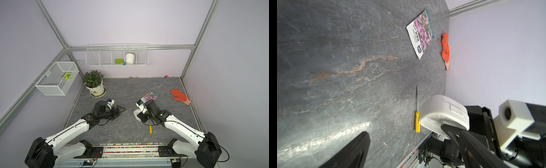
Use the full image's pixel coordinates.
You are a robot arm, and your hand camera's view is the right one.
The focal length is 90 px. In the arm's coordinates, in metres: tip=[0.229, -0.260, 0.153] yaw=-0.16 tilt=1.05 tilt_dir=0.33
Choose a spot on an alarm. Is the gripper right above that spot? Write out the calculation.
Alarm: pixel (441, 110)
Spot straight below the gripper: (349, 111)
Gap right in the picture ≈ 0.069 m
Gap up in the picture ≈ 0.007 m
Picture right, in the arm's axes = (cos(yaw), sin(yaw)) = (cos(-0.16), sin(-0.16)) = (0.987, -0.159)
Picture up, in the arm's axes = (-sin(yaw), cos(yaw)) = (0.159, 0.987)
Move = gap right × picture right + gap up × picture up = 0.069 × (0.987, -0.159) + 0.007 × (0.159, 0.987) = (0.069, -0.004) m
Target = tip + move = (0.229, -0.260) + (0.069, -0.004) = (0.298, -0.264) m
Distance to move = √(0.069² + (-0.004)²) = 0.069 m
Lined up (within 0.02 m)? 0.069 ≥ 0.02, so no
